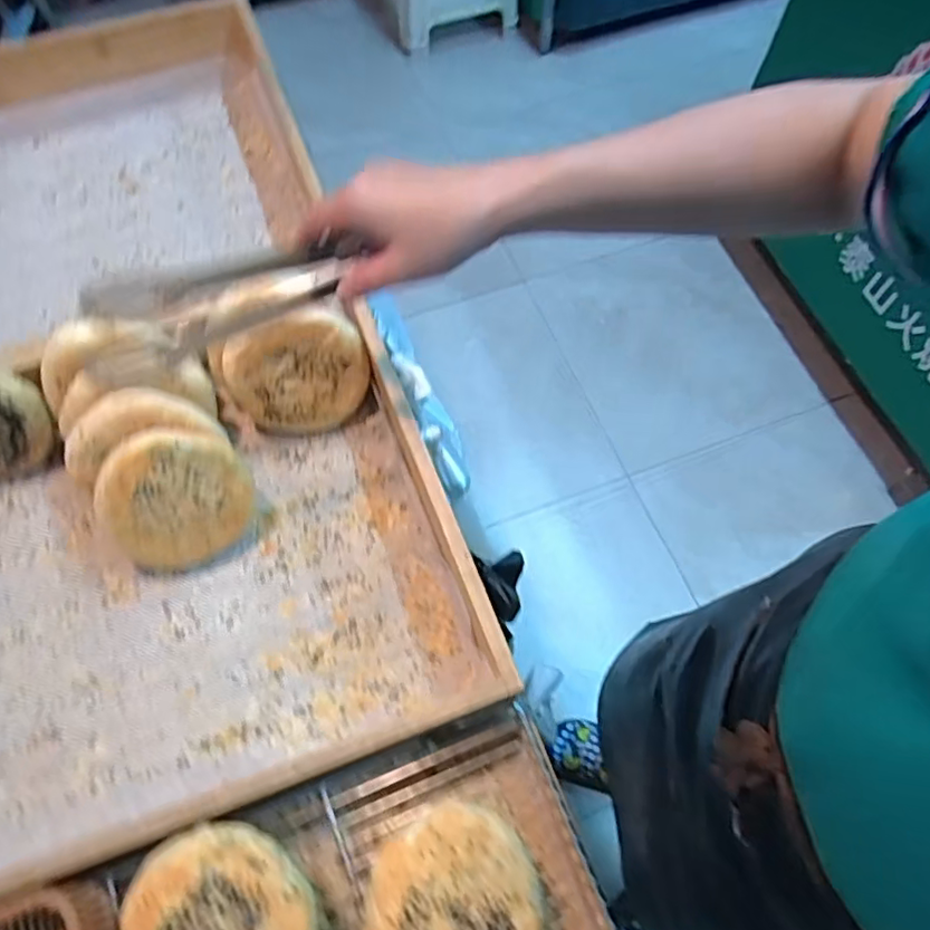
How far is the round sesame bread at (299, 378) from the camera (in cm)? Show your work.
Endpoints: (225, 401), (365, 345)
True size ≈ 13.2 cm
Apparent size = sqrt((365 - 225)^2 + (401 - 345)^2) = 151 px
Focal length ≈ 660 px
Depth = focal length * true size / apparent size = 660 * 13.2 / 151 = 57.7 cm
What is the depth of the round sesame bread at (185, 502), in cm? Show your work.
Endpoints: (92, 501), (257, 501)
True size ≈ 13.1 cm
Apparent size = 257 - 92 = 165 px
Depth = focal length * true size / apparent size = 660 * 13.1 / 165 = 52.4 cm
